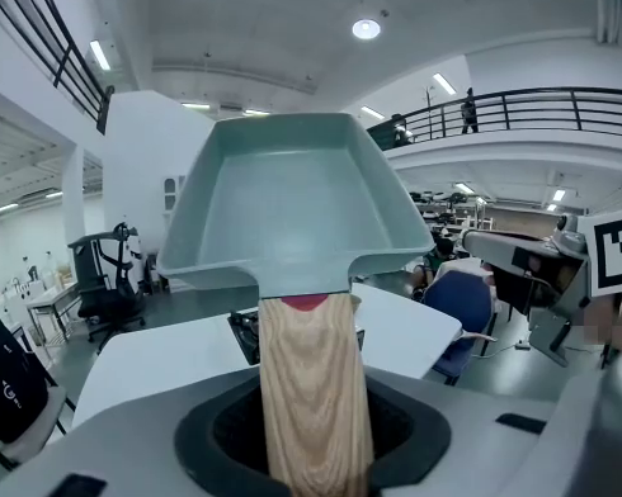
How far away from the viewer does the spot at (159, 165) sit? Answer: 2.57 metres.
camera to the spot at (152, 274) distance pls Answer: 2.40 metres.
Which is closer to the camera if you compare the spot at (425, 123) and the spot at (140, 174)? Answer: The spot at (140, 174).
